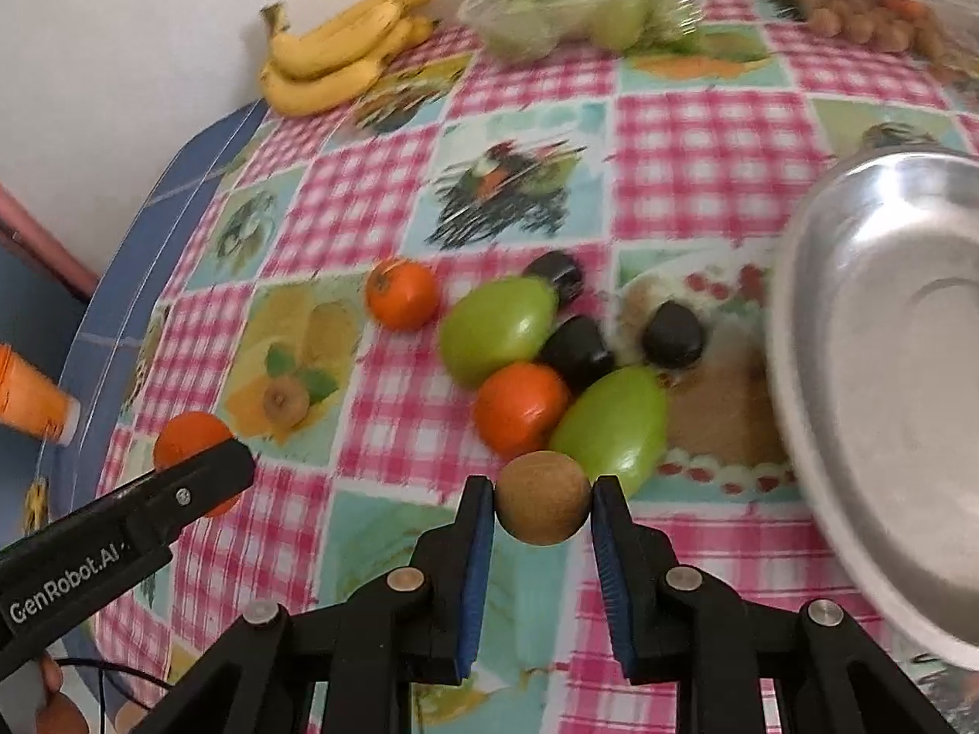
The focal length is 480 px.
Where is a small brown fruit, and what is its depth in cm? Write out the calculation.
Location: (540, 487)
Opposite edges: (542, 451), (542, 545)
Apparent size = 545 - 451 = 94 px
Actual size ≈ 2.4 cm
Depth = focal length · actual size / apparent size = 480 · 2.4 / 94 = 12.3 cm
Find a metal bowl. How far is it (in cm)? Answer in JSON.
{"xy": [919, 470], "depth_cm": 13.7}
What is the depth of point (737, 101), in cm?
23.7
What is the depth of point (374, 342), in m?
0.23
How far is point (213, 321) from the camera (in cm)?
29.2
